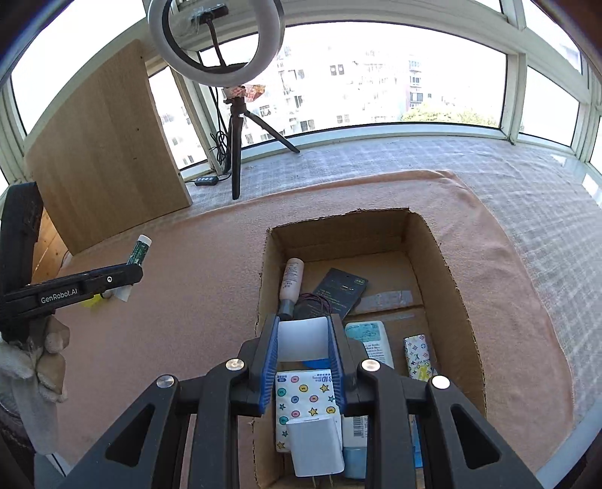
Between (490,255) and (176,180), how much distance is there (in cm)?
56.6

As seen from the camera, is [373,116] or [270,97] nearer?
[270,97]

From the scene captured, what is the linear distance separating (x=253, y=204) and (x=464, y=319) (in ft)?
1.181

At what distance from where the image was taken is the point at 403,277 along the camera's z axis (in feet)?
0.813

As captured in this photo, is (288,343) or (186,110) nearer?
(288,343)

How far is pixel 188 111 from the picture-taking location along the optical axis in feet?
1.254

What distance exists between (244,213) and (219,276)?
129 mm

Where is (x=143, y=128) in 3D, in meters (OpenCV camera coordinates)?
(-0.314, -0.261, 0.322)

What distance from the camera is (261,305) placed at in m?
0.199

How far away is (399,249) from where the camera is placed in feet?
0.887

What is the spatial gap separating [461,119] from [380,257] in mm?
591

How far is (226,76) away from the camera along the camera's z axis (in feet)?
0.908

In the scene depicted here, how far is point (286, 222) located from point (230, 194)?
6.78 inches

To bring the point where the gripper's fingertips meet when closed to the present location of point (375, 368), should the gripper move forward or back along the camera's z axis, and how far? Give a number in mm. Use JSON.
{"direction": "back", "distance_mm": 56}

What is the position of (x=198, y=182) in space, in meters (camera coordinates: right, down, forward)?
(-0.248, -0.188, 0.496)

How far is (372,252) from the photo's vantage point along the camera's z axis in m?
0.276

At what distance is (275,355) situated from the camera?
9.7 cm

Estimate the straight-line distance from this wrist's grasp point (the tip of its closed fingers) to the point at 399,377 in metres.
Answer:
0.070

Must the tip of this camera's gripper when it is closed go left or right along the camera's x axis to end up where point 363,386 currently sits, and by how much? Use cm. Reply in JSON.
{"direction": "right", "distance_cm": 2.0}

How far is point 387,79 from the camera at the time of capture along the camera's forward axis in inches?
16.16

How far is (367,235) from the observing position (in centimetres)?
26.1

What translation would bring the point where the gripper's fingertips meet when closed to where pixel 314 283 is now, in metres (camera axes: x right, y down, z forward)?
(0.013, -0.011, 0.138)

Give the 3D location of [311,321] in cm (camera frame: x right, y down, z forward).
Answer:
(0.5, 3.1, 11.5)

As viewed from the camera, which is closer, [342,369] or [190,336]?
[342,369]

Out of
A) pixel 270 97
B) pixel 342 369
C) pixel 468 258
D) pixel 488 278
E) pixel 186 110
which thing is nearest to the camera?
pixel 342 369

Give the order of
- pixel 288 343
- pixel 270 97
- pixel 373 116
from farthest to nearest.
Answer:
1. pixel 373 116
2. pixel 270 97
3. pixel 288 343

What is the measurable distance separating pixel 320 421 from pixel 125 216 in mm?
584
